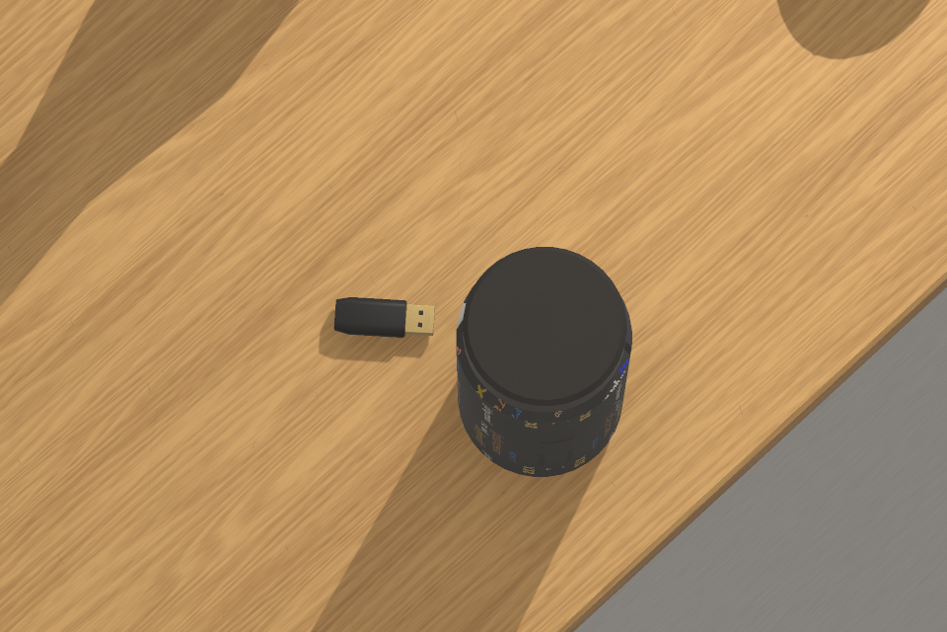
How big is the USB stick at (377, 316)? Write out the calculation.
True size ≈ 4.1 cm
Edge pixels: (334, 314), (433, 320)
Apparent size = √((433 - 334)² + (320 - 314)²) = 99 px
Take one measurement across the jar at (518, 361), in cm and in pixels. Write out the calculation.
True size ≈ 6.7 cm
Edge pixels: (457, 361), (628, 361)
Apparent size = 628 - 457 = 171 px
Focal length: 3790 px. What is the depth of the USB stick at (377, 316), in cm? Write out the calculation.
Depth = focal length × true size / apparent size = 3790 × 4.1 / 99 = 157.0 cm
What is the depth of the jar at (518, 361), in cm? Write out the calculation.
Depth = focal length × true size / apparent size = 3790 × 6.7 / 171 = 148.5 cm
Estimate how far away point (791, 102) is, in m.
1.626
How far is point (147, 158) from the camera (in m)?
1.621
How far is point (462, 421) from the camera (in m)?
1.586
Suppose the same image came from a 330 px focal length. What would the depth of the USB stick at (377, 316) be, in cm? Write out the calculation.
Depth = focal length × true size / apparent size = 330 × 4.1 / 99 = 13.7 cm
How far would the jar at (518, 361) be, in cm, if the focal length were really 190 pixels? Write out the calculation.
Depth = focal length × true size / apparent size = 190 × 6.7 / 171 = 7.4 cm
